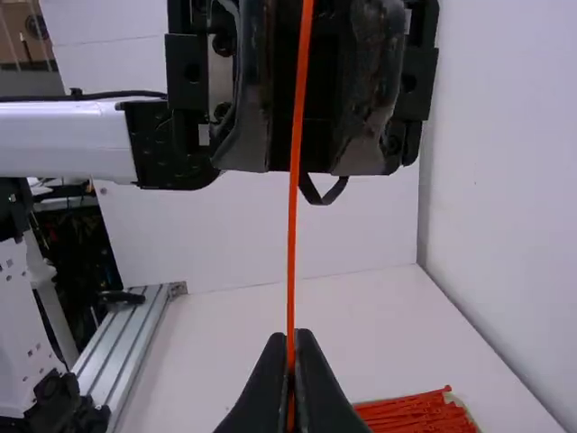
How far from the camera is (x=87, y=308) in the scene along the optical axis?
73.07 inches

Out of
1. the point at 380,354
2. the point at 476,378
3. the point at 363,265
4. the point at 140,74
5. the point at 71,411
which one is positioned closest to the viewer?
the point at 71,411

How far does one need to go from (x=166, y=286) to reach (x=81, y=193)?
1025 mm

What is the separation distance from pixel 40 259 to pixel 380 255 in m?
1.018

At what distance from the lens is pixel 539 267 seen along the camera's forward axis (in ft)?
1.807

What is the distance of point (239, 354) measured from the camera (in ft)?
2.303

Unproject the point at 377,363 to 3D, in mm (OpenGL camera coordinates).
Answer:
(161, -262, -648)

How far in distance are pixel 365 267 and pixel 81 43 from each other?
0.819 m

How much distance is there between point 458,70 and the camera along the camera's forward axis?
2.322ft

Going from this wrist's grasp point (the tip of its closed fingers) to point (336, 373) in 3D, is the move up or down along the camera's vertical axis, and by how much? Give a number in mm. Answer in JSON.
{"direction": "down", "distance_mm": 240}

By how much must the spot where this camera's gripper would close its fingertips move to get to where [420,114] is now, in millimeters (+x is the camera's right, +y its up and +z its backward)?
(54, 79, -52)

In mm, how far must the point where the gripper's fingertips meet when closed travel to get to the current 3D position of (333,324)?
696

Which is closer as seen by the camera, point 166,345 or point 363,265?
point 166,345

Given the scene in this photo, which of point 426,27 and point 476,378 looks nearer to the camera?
point 426,27

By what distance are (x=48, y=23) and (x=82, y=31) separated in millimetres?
62

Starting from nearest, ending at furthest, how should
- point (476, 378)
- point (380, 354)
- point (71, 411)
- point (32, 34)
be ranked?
point (71, 411) < point (476, 378) < point (380, 354) < point (32, 34)

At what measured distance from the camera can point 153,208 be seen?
837 mm

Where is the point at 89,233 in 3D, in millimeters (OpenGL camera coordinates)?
(-1023, -64, -1797)

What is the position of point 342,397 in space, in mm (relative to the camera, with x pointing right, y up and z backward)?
(9, -30, -60)

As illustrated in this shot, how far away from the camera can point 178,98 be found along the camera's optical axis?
14.0 centimetres

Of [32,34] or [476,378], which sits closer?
[476,378]

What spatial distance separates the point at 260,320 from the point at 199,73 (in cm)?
71.8

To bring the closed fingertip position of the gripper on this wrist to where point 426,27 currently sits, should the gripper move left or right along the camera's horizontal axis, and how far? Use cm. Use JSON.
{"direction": "right", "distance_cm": 5.3}

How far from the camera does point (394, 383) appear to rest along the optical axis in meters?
0.600

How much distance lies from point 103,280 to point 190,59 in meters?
2.000

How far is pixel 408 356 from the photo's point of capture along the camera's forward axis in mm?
656

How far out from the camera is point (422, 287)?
86.1 cm
